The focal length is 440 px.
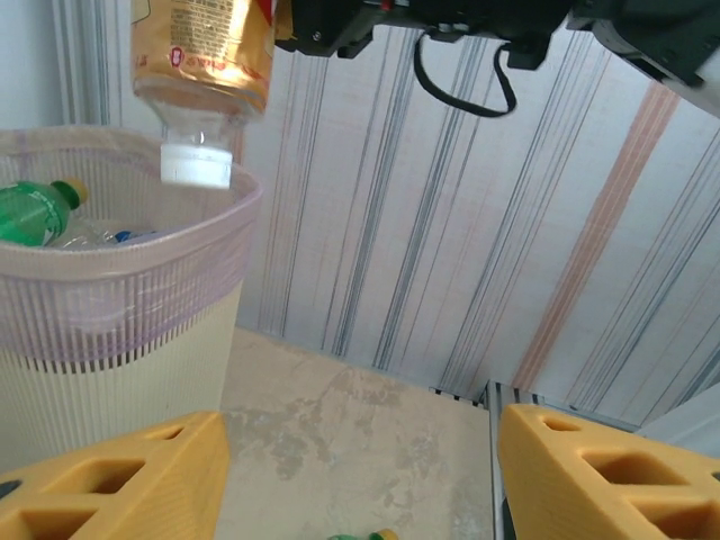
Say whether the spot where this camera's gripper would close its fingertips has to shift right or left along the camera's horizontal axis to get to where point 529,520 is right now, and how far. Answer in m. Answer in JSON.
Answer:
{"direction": "right", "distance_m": 0.031}

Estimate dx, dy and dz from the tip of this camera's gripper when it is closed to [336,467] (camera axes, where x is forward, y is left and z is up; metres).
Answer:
(0.421, 0.023, -0.202)

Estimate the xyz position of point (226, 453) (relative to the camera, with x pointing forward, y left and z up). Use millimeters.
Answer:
(95, 28, -41)

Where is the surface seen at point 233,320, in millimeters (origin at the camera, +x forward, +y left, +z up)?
(464, 129, -56)

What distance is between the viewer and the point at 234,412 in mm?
554

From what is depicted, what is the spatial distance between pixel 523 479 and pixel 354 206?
58.3cm

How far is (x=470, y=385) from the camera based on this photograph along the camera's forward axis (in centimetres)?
72.8

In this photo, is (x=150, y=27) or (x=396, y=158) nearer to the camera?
(x=150, y=27)

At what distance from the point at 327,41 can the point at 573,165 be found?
43.3 centimetres

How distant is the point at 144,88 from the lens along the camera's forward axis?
0.18 metres

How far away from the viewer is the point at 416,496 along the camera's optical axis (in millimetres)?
502

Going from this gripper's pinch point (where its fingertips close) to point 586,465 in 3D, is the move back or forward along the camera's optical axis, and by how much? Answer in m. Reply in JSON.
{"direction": "back", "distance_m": 0.029}

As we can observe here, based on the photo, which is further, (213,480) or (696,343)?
(696,343)

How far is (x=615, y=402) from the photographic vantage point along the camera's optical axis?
676 mm

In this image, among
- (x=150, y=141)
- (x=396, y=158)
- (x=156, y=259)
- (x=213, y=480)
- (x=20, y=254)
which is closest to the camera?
(x=213, y=480)

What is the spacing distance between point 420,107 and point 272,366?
415mm

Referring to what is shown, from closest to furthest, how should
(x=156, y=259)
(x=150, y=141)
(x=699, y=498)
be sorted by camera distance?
(x=699, y=498) < (x=156, y=259) < (x=150, y=141)

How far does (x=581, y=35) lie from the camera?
497mm

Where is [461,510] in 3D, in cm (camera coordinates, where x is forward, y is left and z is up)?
(49.8, -12.2, -27.8)

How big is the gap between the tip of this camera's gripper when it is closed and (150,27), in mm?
174

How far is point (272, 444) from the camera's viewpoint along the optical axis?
523 millimetres

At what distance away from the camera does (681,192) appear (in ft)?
1.76

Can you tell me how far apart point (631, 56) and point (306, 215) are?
0.49m

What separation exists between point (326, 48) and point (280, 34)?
0.03m

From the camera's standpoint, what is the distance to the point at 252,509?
0.45 m

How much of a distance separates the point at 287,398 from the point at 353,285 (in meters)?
0.21
